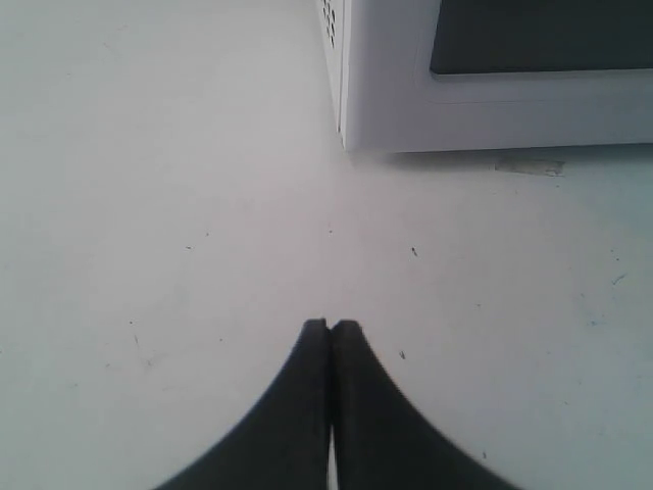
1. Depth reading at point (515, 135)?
35.3 cm
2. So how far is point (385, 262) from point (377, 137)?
8.8 cm
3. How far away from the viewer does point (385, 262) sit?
30.9 cm
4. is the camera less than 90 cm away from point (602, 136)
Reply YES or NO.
YES
